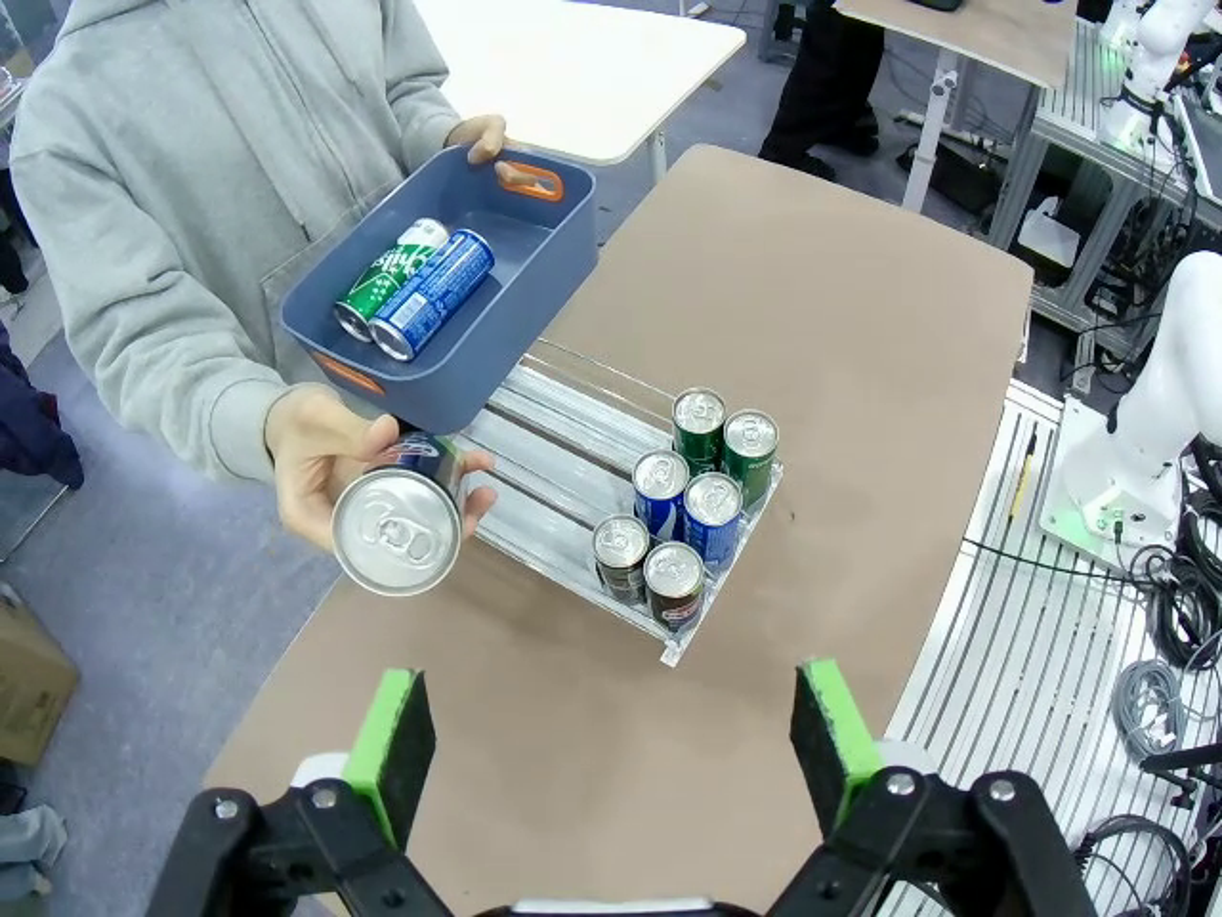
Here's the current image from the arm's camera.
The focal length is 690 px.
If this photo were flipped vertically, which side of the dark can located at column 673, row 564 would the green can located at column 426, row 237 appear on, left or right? left
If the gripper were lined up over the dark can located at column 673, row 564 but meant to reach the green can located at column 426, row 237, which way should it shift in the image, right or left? left
